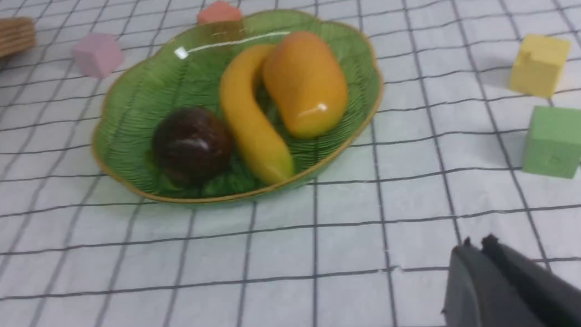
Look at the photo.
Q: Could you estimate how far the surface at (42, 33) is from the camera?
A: The depth is 25.8 in.
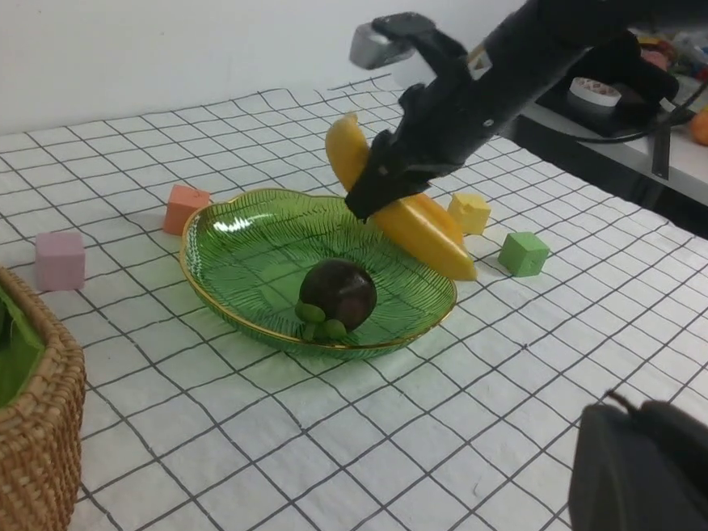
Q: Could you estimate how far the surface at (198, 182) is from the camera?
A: The depth is 33.6 in.
